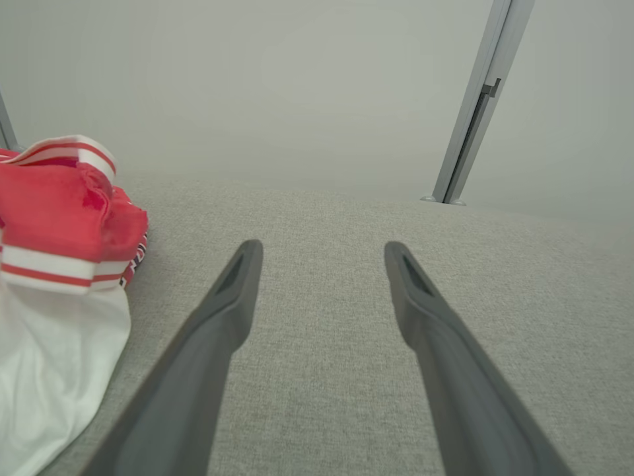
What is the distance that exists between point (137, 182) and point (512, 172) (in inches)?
27.96

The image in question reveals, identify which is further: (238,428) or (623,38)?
(623,38)

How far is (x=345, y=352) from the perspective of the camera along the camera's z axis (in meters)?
0.215

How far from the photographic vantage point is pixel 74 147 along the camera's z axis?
0.644ft

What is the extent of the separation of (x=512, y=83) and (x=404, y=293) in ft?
2.260

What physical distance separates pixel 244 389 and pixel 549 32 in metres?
0.729

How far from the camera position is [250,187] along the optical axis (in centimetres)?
43.0

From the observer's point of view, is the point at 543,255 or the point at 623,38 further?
the point at 623,38

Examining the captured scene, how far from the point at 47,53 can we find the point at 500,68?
893mm

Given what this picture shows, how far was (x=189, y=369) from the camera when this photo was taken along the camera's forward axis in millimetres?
67

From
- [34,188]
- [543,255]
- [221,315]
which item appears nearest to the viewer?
[221,315]

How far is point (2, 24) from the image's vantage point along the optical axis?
2.012 feet

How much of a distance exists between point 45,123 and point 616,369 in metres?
1.036

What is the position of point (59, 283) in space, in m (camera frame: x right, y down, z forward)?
(-0.117, 0.021, 0.150)

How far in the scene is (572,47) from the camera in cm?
53.8

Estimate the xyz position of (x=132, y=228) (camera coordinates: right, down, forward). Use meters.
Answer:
(-0.119, -0.006, 0.213)

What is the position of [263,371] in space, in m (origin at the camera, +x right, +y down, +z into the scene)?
(-0.033, 0.082, 0.202)

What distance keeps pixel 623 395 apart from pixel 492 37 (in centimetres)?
59.3

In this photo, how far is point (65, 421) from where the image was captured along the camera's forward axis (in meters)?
0.167

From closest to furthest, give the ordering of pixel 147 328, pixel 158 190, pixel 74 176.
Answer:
pixel 74 176, pixel 147 328, pixel 158 190

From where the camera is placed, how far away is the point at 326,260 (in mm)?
292

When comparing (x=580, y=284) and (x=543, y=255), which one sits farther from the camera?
(x=543, y=255)

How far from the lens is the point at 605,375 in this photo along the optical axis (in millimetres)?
212
